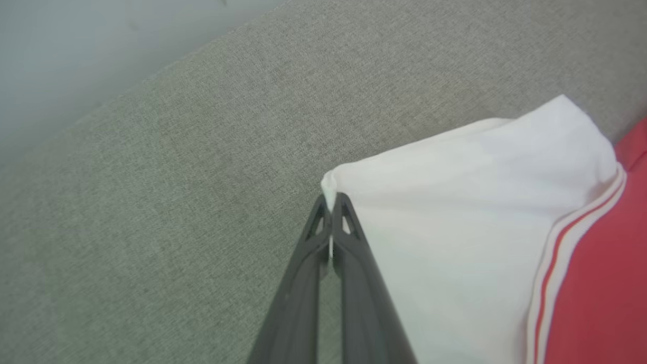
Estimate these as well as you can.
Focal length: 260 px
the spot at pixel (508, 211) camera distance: 131 mm
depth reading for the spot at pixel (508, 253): 126 mm
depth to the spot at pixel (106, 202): 130 mm
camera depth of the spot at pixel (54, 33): 193 mm
